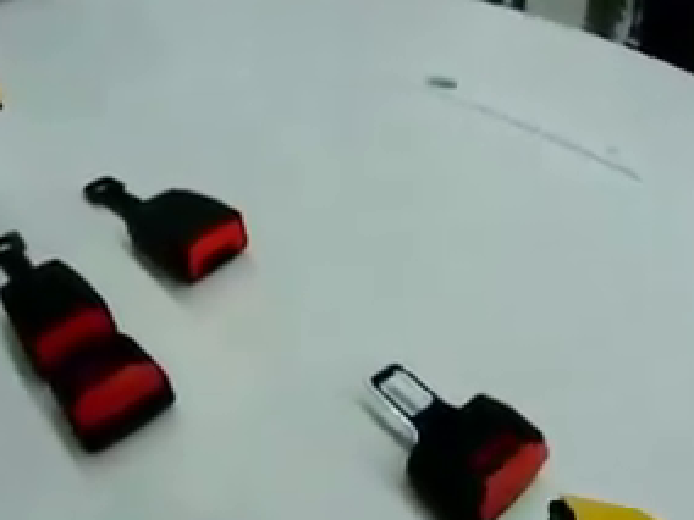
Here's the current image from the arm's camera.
**Question:** Give an estimate of the distance between the surface at (428, 169) and the surface at (604, 438).
**Answer:** Around 263 millimetres.

**Question:** Compute the depth of the surface at (463, 245) in camera coordinates.
**Answer:** Around 354 millimetres.

**Question:** Of the two, the surface at (140, 516) and the surface at (487, 69), which is closest to the camera?
**Answer:** The surface at (140, 516).

**Question:** Roughly how far is the surface at (113, 308) from the surface at (568, 211) in the actual scene?
**Answer:** Around 348 millimetres.

**Question:** camera to the surface at (113, 308) distance pls
**Answer:** Around 285 millimetres.

**Question:** I need to know: is the surface at (568, 211) over 600 millimetres from the camera?
**Answer:** No.

